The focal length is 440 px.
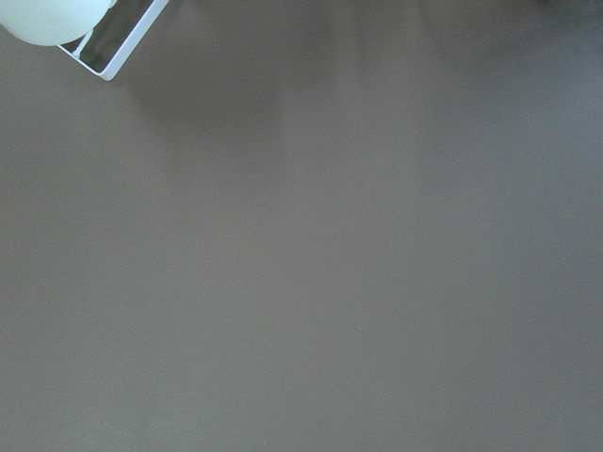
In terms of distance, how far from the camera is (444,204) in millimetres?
321

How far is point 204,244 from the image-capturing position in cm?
32.5

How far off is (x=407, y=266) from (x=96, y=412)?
259 mm

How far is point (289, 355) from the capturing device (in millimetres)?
327

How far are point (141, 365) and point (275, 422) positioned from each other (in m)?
0.109

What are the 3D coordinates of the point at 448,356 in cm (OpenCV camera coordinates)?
(10.9, 9.5, 32.5)

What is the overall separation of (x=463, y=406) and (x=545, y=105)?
229mm

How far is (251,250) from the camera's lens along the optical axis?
0.325m

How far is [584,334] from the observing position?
0.323m

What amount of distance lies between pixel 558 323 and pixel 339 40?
0.863ft

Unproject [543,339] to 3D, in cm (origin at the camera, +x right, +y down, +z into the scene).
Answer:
(17.8, 8.2, 32.3)

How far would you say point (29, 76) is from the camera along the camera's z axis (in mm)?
323

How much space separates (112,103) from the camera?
1.058 ft

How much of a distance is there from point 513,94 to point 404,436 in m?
0.264

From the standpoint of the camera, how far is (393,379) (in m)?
0.326

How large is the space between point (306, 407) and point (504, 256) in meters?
0.184

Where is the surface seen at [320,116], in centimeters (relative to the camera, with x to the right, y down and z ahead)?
(1.4, -8.2, 32.1)

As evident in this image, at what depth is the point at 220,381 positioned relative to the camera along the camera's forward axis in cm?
32.8
